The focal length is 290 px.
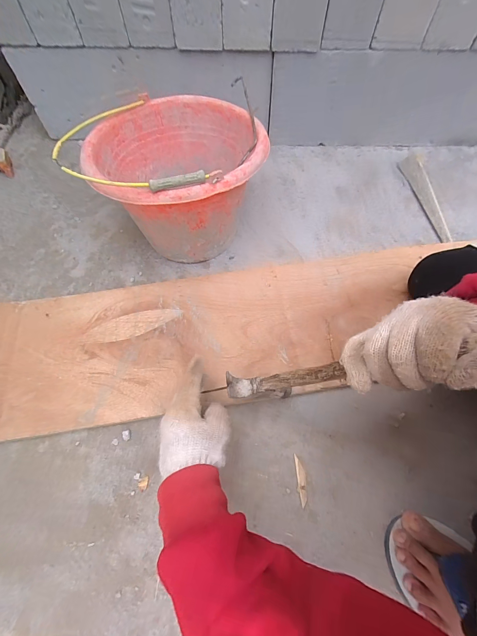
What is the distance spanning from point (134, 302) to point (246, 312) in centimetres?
20.1

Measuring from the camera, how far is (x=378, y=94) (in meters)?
0.655

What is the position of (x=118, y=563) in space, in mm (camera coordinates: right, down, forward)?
(-150, 307, 359)

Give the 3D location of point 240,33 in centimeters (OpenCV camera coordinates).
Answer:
(0.4, -57.3, 57.9)

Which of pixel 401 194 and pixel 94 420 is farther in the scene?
pixel 401 194

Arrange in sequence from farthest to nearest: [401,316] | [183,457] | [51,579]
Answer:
1. [51,579]
2. [183,457]
3. [401,316]

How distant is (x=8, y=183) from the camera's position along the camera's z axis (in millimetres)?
699

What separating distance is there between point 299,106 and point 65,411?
2.654ft

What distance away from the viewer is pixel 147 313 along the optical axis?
1.657 ft

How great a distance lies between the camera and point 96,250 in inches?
23.85

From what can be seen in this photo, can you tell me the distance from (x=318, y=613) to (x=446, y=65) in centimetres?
91.1

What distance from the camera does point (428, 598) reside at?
0.321 m

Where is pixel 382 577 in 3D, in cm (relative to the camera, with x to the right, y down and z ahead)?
(17.4, 31.5, 34.8)

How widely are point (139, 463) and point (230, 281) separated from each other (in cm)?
32.7

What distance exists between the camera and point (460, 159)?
739 mm

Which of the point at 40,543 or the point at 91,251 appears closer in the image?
the point at 40,543

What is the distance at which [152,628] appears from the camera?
331 millimetres

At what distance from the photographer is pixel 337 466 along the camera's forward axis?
0.409 m

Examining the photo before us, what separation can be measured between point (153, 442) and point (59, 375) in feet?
0.614

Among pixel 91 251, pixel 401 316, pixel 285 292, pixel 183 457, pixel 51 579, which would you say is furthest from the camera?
pixel 91 251

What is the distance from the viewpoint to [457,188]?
0.683 meters

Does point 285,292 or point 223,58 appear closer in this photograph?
point 285,292

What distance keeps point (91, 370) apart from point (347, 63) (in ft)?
2.589
